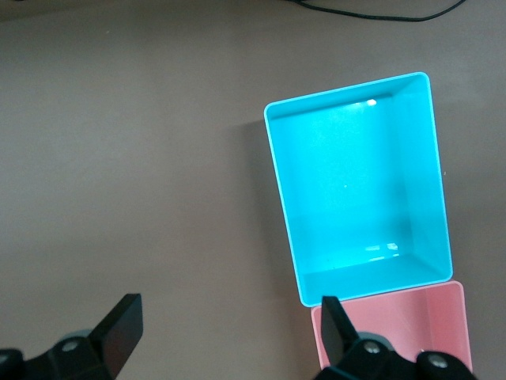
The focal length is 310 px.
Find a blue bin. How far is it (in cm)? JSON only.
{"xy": [356, 156], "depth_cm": 54.2}
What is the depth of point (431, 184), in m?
0.473
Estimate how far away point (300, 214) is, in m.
0.557
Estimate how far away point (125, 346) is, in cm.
13.0
